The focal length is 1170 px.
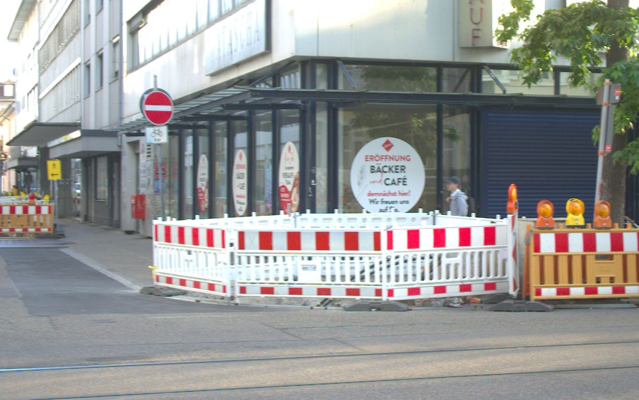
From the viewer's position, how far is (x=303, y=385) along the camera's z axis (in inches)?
359

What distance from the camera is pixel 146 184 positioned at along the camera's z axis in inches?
1487

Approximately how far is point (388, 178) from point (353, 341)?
9.07m

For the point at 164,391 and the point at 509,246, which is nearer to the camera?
the point at 164,391

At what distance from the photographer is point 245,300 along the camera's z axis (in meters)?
16.2

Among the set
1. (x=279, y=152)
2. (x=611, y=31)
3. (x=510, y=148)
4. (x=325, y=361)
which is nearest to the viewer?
(x=325, y=361)

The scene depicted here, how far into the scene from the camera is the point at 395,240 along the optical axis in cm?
1499

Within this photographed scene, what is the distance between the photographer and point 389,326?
13.1 meters

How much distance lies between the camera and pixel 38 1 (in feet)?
255

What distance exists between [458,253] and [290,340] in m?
4.39

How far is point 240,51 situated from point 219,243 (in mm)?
8287

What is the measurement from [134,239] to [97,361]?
23.2 m

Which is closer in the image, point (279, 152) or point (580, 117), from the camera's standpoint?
point (580, 117)

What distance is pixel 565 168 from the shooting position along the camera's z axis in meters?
21.8

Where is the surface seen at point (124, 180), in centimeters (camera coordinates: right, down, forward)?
(-710, -70, 4271)

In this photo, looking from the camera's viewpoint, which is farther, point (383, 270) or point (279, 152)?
point (279, 152)

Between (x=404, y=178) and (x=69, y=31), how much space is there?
4461 centimetres

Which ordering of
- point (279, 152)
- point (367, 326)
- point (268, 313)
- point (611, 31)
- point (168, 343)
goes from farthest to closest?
point (279, 152) → point (611, 31) → point (268, 313) → point (367, 326) → point (168, 343)

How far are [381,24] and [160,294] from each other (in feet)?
20.2

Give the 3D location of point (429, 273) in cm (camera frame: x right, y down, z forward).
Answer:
(169, 113, 1813)

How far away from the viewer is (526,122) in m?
21.5

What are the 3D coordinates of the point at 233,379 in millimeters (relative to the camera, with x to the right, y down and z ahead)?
(-675, 1409, 9273)

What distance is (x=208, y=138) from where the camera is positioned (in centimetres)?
2953
